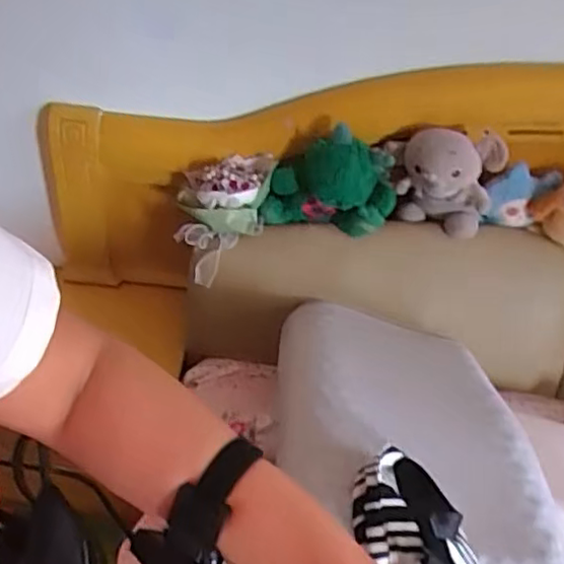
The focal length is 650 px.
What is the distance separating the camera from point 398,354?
1.128 metres

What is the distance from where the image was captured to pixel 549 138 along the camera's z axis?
121.0 centimetres

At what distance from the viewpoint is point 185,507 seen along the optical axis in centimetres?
42.0

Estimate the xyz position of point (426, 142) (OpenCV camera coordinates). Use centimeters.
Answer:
(25.1, -24.3, 113.6)

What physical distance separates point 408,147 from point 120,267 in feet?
2.203

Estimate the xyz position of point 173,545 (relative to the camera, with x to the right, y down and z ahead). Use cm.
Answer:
(-7.1, 17.2, 42.6)

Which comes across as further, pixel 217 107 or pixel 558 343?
pixel 558 343

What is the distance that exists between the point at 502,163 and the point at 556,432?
0.479 meters

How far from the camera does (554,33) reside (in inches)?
37.03

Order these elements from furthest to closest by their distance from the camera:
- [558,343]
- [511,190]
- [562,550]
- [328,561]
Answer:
[558,343], [511,190], [562,550], [328,561]

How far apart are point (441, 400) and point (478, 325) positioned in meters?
0.464

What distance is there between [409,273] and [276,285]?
310 mm

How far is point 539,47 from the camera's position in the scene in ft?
3.249

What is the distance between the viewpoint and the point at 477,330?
1446 millimetres

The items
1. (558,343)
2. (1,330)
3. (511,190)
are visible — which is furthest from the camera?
(558,343)

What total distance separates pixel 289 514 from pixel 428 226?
37.41 inches

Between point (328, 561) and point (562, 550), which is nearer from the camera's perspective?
point (328, 561)

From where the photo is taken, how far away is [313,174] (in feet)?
3.963

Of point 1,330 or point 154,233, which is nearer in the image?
point 1,330

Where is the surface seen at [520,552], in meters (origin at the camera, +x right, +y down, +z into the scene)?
(0.289, 0.327, 0.807)

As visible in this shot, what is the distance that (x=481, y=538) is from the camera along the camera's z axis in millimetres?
834

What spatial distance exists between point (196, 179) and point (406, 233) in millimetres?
430

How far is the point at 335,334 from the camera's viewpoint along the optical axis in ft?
3.834
